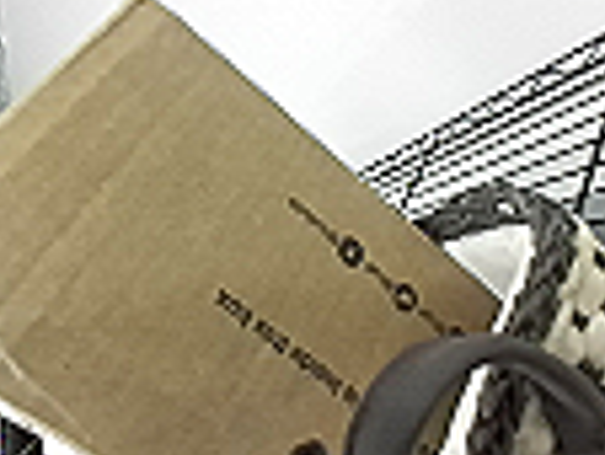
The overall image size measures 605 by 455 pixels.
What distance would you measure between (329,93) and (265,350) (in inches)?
26.46

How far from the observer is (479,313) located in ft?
0.811

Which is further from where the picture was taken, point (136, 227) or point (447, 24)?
point (447, 24)

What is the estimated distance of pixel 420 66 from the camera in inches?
26.43

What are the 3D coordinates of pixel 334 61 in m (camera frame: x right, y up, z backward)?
(0.049, 0.261, -0.749)

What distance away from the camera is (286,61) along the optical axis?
0.803m

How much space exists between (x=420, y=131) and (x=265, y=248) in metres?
0.614

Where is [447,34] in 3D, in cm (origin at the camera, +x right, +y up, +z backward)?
(18.1, 24.3, -61.1)

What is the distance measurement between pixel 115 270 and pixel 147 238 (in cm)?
1.8

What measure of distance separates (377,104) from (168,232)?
637 millimetres

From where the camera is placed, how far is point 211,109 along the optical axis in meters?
0.208

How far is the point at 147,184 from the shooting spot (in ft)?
0.632

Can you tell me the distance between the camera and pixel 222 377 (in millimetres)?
192

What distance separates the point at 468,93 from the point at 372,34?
0.512 feet

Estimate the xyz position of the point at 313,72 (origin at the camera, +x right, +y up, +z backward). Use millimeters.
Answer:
(16, 259, -790)

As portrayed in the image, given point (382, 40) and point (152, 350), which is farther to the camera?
point (382, 40)

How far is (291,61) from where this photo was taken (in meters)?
0.798

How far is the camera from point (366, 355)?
0.217m

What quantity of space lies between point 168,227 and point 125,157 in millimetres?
34

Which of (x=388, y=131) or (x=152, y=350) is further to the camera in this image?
(x=388, y=131)

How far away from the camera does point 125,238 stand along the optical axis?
185 millimetres
